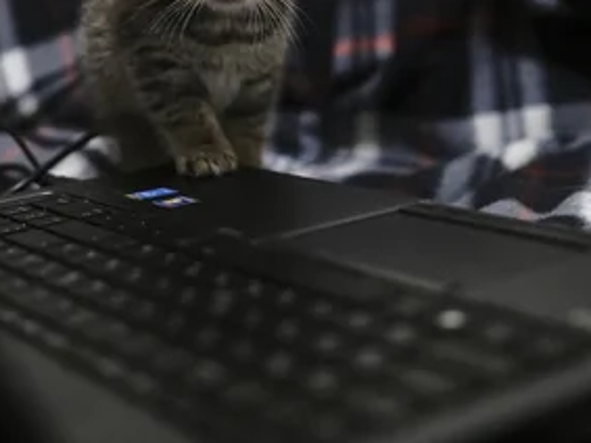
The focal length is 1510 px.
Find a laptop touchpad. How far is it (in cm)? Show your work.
Location: (431, 249)
Edge pixels: (285, 241), (577, 253)
Size in the image = sqrt((577 - 285)^2 + (253 - 241)^2) = 292 px
Physical size ≈ 11.0 cm
Distance = focal length * physical size / size in the image = 1510 * 11.0 / 292 = 56.9 cm
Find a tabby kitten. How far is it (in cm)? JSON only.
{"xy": [199, 5], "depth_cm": 85.9}
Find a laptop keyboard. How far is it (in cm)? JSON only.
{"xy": [230, 327], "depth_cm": 50.9}
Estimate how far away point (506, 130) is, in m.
0.920
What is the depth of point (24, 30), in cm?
100.0
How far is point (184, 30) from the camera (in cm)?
86.1
